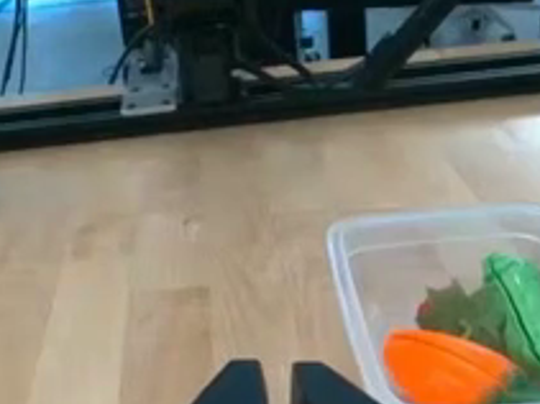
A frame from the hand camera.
**Question:** For this image, determine the depth of the spot at (277, 384). Use cm. Use a full sentence.
**Answer:** The spot at (277, 384) appears at a camera distance of 40.7 cm.

**Question:** Give me the range from the camera to the spot at (454, 274). Use cm. Use a full sentence.
**Answer:** The range from the camera to the spot at (454, 274) is 44.5 cm.

**Question:** Figure out whether the spot at (275, 318) or the spot at (231, 198) is nearer the camera. Use a full sentence.
**Answer:** Of the spot at (231, 198) and the spot at (275, 318), the shallower in depth is the spot at (275, 318).

**Question:** What's the range from the camera to the spot at (275, 361)? Use cm. Use a full sentence.
**Answer:** From the lens, the spot at (275, 361) is about 42.5 cm away.

**Question:** camera to the spot at (456, 170) distance pls
Use cm. Tell me briefly.
**Answer:** The spot at (456, 170) sits 62.9 cm from the camera.

**Question:** Is the spot at (262, 297) more distant from the camera than 30 cm? True or false?
**Answer:** true

